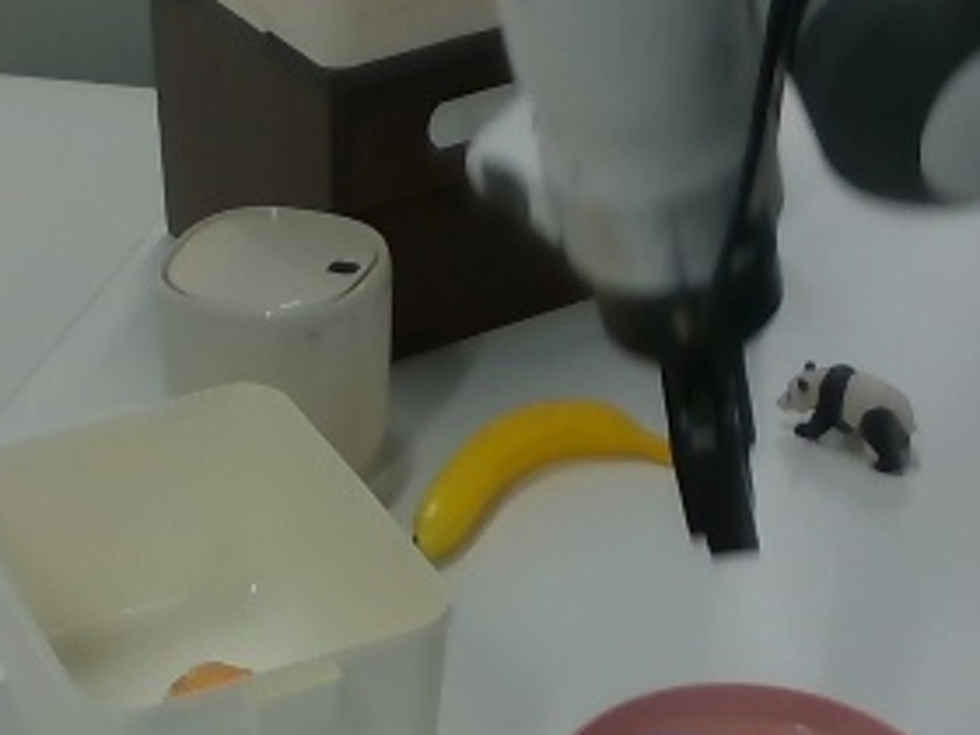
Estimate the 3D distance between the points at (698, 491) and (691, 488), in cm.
0.3
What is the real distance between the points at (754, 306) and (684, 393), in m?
0.05
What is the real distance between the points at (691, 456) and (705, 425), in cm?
1.4
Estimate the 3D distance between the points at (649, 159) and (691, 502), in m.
0.17
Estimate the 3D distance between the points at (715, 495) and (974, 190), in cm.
20.9
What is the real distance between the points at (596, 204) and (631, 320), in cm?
7.3
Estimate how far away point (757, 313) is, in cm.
85.3
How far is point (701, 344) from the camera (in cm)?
85.3
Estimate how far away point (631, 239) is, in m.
0.80
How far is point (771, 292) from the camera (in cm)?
85.5
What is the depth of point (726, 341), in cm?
85.4
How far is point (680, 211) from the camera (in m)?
0.79
